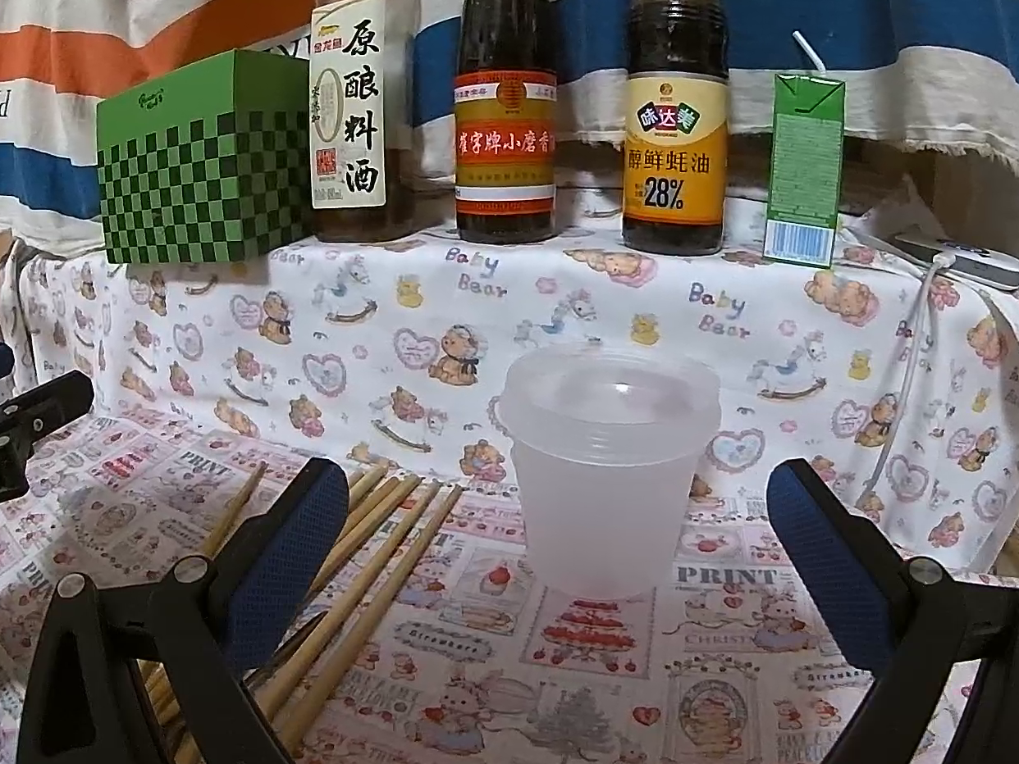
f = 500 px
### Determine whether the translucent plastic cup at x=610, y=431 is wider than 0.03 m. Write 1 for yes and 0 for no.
1

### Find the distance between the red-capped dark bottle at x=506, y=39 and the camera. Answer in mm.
259 mm.

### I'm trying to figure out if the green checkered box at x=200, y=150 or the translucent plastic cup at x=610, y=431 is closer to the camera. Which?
The translucent plastic cup.

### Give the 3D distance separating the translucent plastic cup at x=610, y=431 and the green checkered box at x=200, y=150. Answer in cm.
28.8 cm.

